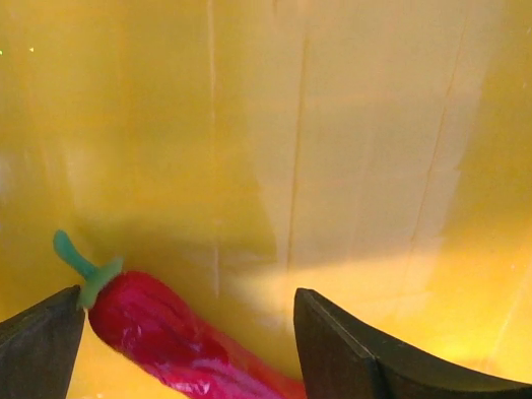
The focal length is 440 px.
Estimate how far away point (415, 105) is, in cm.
14.0
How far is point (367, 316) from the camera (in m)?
0.186
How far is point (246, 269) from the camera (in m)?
0.162
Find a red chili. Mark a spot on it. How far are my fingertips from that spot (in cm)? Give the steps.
Where the fingertips would meet: at (188, 297), depth ≈ 14.9 cm
Red chili: at (145, 322), depth ≈ 14.2 cm
Ahead = object depth − fingertip depth = 14.2 − 14.9 = -0.7 cm
Right of the fingertips ≈ -1.4 cm
Down from the fingertips ≈ 0.7 cm
Total distance = √(ahead² + right² + down²) = √((-0.7)² + (-1.4)² + 0.7²) = 1.7 cm
